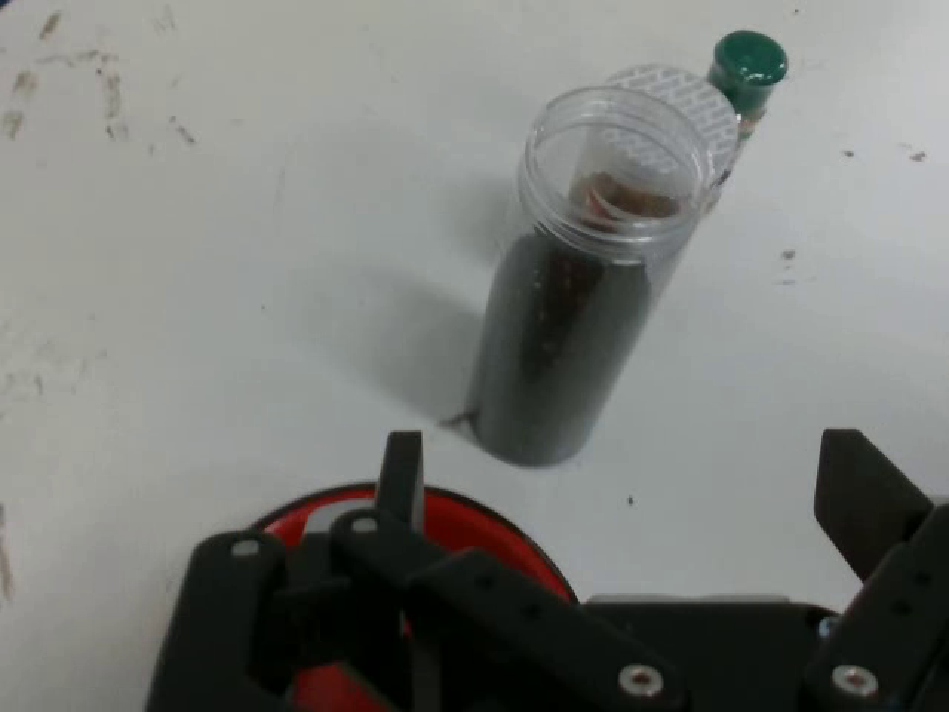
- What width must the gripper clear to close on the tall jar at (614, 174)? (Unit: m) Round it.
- 0.06 meters
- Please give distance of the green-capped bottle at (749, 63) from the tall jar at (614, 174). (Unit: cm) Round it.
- 11 centimeters
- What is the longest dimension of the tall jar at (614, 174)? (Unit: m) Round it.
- 0.17 meters
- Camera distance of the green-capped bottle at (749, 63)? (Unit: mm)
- 435 millimeters
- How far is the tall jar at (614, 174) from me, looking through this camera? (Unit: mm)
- 382 millimeters
